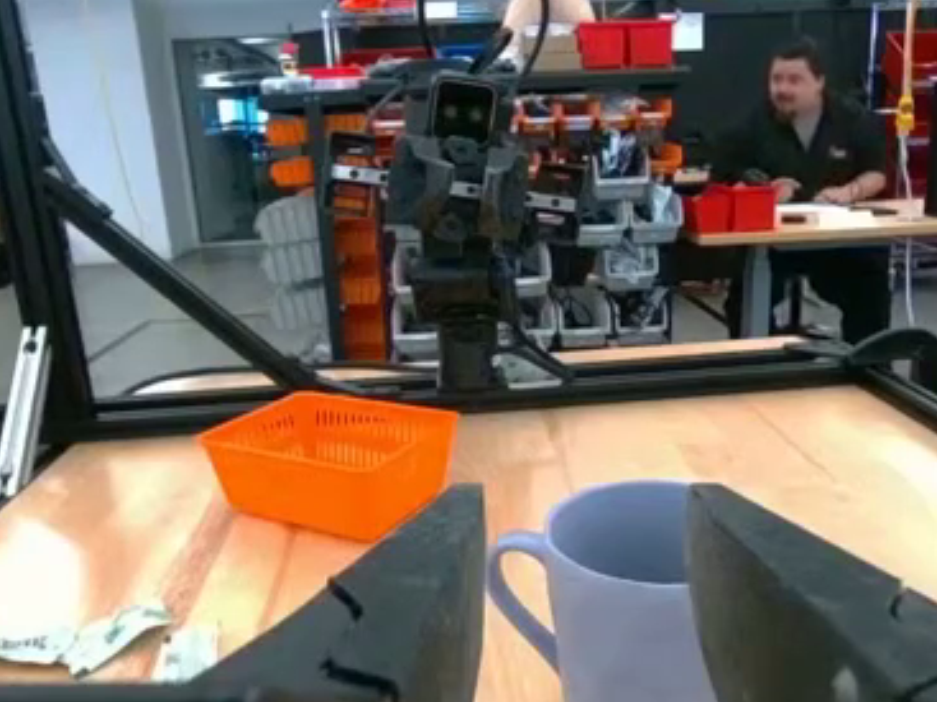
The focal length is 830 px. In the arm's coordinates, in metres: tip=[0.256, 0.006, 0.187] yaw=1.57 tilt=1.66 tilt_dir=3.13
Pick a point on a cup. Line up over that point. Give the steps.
Cup: at (619, 649)
Spot straight below the gripper: below the picture
Offset right in the picture ~ 0.023 m
Offset up in the picture ~ 0.160 m
Picture right, in the arm's axes = (cos(yaw), sin(yaw)) = (cos(1.57), sin(1.57)) = (0.001, 1.000)
Picture up, in the arm's axes = (-sin(yaw), cos(yaw)) = (-1.000, 0.001)
Move = offset right * picture right + offset up * picture up = 0.023 * (0.001, 1.000) + 0.160 * (-1.000, 0.001) = (-0.160, 0.023) m
Target = tip + move = (0.256, 0.006) + (-0.160, 0.023) = (0.096, 0.029) m
Distance to move = sqrt((-0.160)**2 + 0.023**2) = 0.162 m
Lined up before the move (within 0.02 m)? 0.162 >= 0.02, so no
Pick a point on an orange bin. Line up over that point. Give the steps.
Orange bin: at (340, 483)
Spot straight below the gripper: below the picture
Offset right in the picture ~ -0.119 m
Offset up in the picture ~ 0.371 m
Picture right, in the arm's axes = (cos(yaw), sin(yaw)) = (cos(1.57), sin(1.57)) = (0.001, 1.000)
Picture up, in the arm's axes = (-sin(yaw), cos(yaw)) = (-1.000, 0.001)
Move = offset right * picture right + offset up * picture up = -0.119 * (0.001, 1.000) + 0.371 * (-1.000, 0.001) = (-0.371, -0.119) m
Target = tip + move = (0.256, 0.006) + (-0.371, -0.119) = (-0.115, -0.113) m
Distance to move = sqrt((-0.371)**2 + (-0.119)**2) = 0.390 m
Lined up before the move (within 0.02 m)? 0.390 >= 0.02, so no
